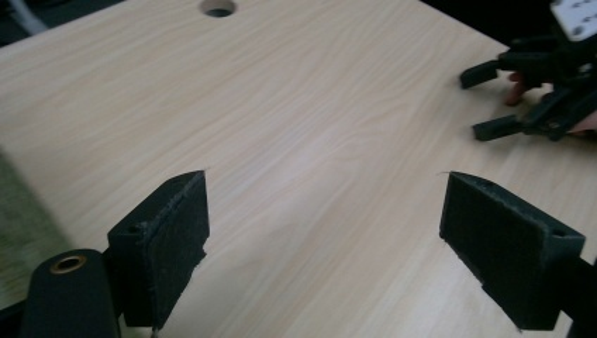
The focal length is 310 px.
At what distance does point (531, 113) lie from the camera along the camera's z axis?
0.301 meters

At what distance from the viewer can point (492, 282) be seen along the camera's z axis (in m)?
0.077

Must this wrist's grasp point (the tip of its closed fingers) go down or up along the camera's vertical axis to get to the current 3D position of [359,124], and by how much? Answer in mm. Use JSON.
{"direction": "up", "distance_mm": 55}

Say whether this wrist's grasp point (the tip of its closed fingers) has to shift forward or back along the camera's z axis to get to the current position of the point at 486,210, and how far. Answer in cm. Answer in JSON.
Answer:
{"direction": "back", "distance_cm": 3.5}

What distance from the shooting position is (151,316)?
0.218ft

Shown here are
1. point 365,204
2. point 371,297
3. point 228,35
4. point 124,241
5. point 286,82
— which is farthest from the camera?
point 228,35

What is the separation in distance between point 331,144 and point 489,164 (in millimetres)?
169

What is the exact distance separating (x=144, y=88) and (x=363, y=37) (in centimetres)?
28.0

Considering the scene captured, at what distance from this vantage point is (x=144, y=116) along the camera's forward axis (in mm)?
299

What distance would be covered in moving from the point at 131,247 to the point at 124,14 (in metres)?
0.418

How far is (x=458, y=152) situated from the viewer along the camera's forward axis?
0.322 metres

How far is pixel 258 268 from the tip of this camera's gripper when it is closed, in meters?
0.148

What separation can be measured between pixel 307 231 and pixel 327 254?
0.080ft

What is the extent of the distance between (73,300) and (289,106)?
291 millimetres

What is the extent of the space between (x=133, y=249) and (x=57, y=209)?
24.0 centimetres

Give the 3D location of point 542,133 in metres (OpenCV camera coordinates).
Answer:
(0.242, -0.036, 0.301)

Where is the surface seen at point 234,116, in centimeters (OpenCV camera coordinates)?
(-6.6, -5.4, 31.2)

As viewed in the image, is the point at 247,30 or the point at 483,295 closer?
the point at 483,295

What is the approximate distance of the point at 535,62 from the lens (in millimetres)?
316

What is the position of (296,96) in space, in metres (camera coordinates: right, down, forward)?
(-0.003, -0.080, 0.336)

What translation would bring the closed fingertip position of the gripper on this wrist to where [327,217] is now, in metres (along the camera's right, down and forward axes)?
(0.015, 0.035, 0.152)

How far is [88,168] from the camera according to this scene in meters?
0.264

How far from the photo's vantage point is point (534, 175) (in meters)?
0.318

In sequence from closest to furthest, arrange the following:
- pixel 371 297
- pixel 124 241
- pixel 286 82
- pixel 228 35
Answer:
pixel 124 241 → pixel 371 297 → pixel 286 82 → pixel 228 35

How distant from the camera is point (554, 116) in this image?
0.296 meters

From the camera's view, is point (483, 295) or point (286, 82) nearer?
point (483, 295)

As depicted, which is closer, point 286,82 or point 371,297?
point 371,297
